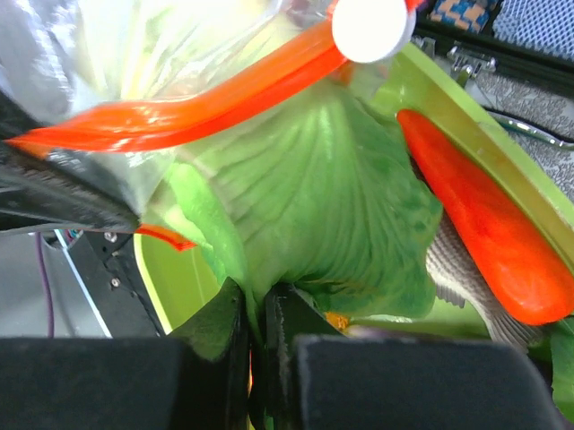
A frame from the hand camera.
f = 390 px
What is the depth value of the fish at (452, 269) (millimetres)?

288 millimetres.

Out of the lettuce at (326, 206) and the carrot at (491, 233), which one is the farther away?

The carrot.

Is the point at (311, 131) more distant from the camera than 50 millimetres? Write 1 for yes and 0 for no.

1

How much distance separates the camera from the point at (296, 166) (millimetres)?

114 millimetres.

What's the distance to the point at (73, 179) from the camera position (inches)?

4.5 inches.

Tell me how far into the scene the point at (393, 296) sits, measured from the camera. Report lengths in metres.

0.151 metres.

